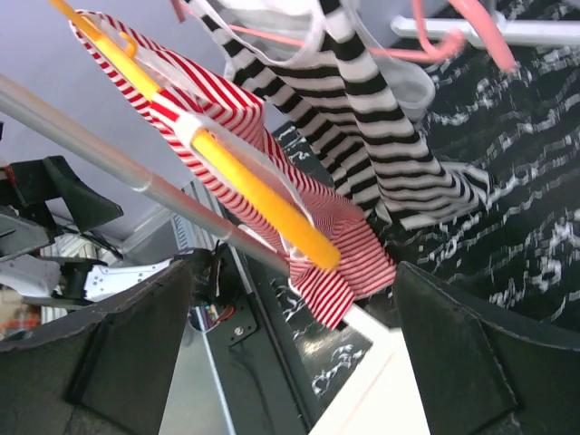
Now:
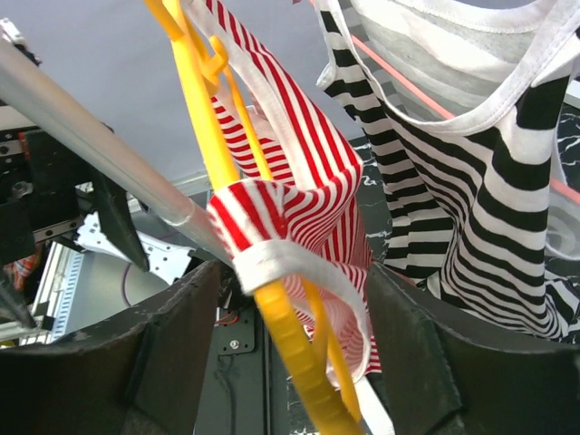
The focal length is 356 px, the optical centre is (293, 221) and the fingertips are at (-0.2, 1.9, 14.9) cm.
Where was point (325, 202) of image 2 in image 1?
[234, 114]
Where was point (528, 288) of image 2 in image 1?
[415, 148]
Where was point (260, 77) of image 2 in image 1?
[168, 65]
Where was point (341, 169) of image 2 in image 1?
[246, 105]
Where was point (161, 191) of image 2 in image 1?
[121, 161]
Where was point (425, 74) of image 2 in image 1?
[287, 30]
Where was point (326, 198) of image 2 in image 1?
[234, 112]
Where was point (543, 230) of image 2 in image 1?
[386, 86]
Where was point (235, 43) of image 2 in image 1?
[140, 46]
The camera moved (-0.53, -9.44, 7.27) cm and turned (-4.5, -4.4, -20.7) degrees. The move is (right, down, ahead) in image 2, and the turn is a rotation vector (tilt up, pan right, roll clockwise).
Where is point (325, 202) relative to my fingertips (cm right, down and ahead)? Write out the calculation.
In image 1: (234, 114)
Lens distortion: small
Without the rotation = (234, 114) rotated by (4.5, 4.4, 20.7) degrees = (307, 74)
Shift in y = 74 - 202 = -128 px
Pixels from centre = 74 - 221 = -147 px
Depth = (focal length * move down - pixels from centre * move ahead) / shift = (356 * (-9.44) - (-147) * 7.27) / (-128) = (-3360.64 - (-1068.69)) / (-128) = -2291.95 / (-128) = 17.9 cm
Right of the camera = (x - centre x) * depth / focal length = (325 - 293) * 17.9 / 356 = 1.6 cm
Down from the camera = (y - centre y) * depth / focal length = (202 - 221) * 17.9 / 356 = -1.0 cm
From the fingertips = (right, down, depth) - fingertips = (1.6, -1.0, 17.9) - (-0.2, 1.9, 14.9) = (1.8, -2.9, 3.0) cm
Would the fingertips close on that exact spot? no
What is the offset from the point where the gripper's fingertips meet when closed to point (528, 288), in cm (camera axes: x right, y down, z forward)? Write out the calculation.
In image 1: (415, 148)
Lens distortion: small
Without the rotation = (415, 148) rotated by (4.5, 4.4, 20.7) degrees = (472, 172)
Shift in y = 172 - 288 = -116 px
Pixels from centre = 172 - 221 = -49 px
Depth = (focal length * move down - pixels from centre * move ahead) / shift = (356 * (-9.44) - (-49) * 7.27) / (-116) = (-3360.64 - (-356.23)) / (-116) = -3004.41 / (-116) = 25.9 cm
Right of the camera ~ 17.3 cm
Down from the camera ~ 5.0 cm
From the fingertips = (right, down, depth) - fingertips = (17.3, 5.0, 25.9) - (-0.2, 1.9, 14.9) = (17.5, 3.1, 11.0) cm
Would the fingertips close on that exact spot? no
